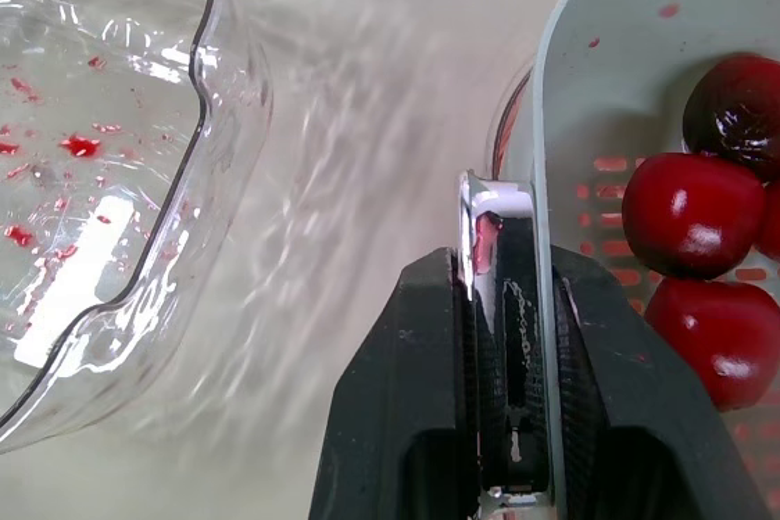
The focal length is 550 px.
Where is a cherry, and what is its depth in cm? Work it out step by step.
Location: (751, 108)
Endpoints: (733, 160), (774, 60)
Apparent size = sqrt((774 - 733)**2 + (160 - 60)**2) = 108 px
True size ~ 2.4 cm
Depth = focal length * true size / apparent size = 550 * 2.4 / 108 = 12.2 cm
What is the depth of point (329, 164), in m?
0.185
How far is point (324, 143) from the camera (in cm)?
18.6
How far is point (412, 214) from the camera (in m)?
0.188
